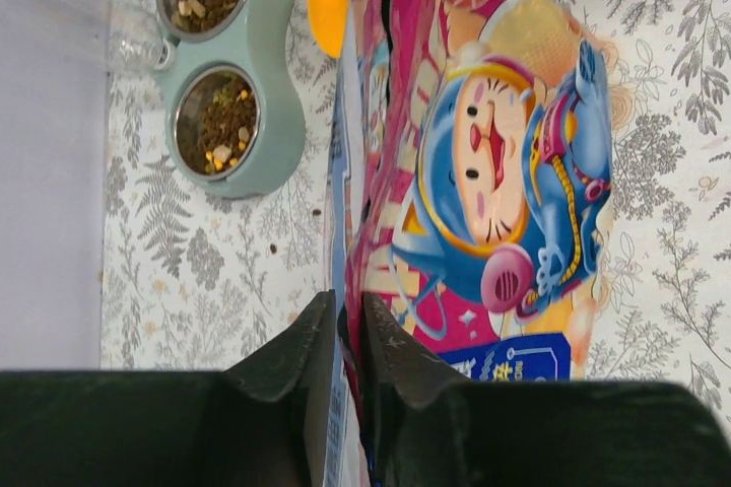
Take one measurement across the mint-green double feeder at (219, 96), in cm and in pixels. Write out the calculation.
True span ≈ 14.8 cm
Edge pixels: (163, 102), (294, 89)
Span in the image = √((294 - 163)² + (102 - 89)²) = 132 px
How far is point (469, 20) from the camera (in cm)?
17.1
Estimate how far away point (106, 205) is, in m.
0.599
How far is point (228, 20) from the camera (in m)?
0.436
